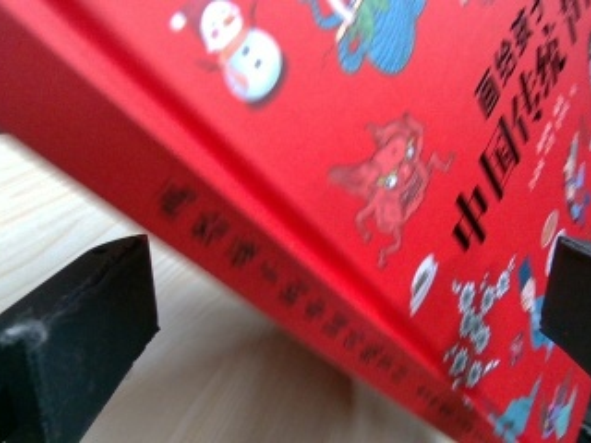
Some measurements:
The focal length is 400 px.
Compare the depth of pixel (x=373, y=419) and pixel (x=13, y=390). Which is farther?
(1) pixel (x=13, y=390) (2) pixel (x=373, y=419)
2
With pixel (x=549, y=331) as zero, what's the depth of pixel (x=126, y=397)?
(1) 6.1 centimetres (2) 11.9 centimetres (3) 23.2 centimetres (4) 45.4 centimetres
2
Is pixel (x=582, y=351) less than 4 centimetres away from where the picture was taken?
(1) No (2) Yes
1
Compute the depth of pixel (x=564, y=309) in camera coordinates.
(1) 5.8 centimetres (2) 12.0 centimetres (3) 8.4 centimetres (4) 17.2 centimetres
3
